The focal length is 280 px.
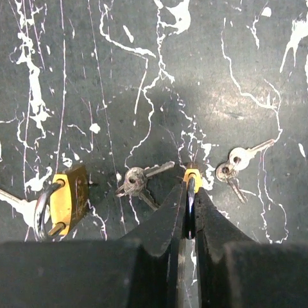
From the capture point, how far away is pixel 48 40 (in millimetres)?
187

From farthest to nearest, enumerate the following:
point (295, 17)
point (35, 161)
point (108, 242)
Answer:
point (35, 161), point (295, 17), point (108, 242)

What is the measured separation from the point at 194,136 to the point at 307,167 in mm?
84

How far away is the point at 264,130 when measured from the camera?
0.598 ft

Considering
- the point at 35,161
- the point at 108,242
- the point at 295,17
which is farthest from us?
the point at 35,161

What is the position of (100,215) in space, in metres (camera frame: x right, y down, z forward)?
(-0.036, 0.043, 0.201)

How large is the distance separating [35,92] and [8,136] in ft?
0.113

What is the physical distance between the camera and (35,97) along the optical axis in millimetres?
193

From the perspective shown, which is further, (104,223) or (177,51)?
(104,223)

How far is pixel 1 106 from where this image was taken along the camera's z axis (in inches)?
7.72

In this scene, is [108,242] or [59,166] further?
[59,166]

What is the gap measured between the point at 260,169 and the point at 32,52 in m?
0.169

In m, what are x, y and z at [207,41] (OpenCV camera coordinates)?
(0.035, -0.073, 0.178)

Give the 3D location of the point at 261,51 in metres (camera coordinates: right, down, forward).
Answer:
(0.071, -0.068, 0.175)

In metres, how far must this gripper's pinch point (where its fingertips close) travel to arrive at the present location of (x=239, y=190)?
0.059

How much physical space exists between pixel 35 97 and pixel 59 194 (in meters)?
0.069

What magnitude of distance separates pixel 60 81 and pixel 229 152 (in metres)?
0.121

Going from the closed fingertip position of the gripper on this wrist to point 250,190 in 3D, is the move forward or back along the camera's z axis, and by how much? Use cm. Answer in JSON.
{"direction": "forward", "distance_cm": 4.1}

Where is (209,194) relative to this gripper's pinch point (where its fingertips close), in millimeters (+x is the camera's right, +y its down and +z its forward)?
(20, 10, 44)

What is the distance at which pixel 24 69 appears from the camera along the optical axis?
0.627ft

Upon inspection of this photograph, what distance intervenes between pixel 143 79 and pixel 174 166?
0.061 metres

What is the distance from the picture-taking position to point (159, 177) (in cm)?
19.4

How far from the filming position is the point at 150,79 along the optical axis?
0.606ft

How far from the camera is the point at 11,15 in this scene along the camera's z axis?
0.187 metres

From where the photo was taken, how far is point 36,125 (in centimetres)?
19.6

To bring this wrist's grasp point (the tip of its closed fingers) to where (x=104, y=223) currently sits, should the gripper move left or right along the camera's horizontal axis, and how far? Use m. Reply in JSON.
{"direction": "left", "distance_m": 0.054}
